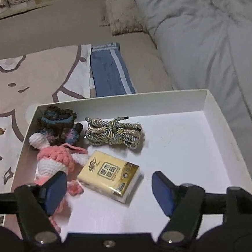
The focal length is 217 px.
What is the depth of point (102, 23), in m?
0.78
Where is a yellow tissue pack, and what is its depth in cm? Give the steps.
Pixel: (109, 176)
Edges: (84, 165), (135, 186)
Size in pixels = √((135 − 84)² + (186 − 165)²) = 55 px
Actual size ≈ 7.8 cm
Distance = focal length × actual size ÷ size in pixels = 217 × 7.8 ÷ 55 = 30.8 cm
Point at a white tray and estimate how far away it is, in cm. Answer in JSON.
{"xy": [186, 148], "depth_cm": 34.0}
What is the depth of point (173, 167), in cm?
31.8
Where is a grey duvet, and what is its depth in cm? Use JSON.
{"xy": [237, 22], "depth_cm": 38.3}
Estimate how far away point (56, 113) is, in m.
0.36
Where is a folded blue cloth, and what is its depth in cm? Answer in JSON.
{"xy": [109, 71], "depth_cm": 50.7}
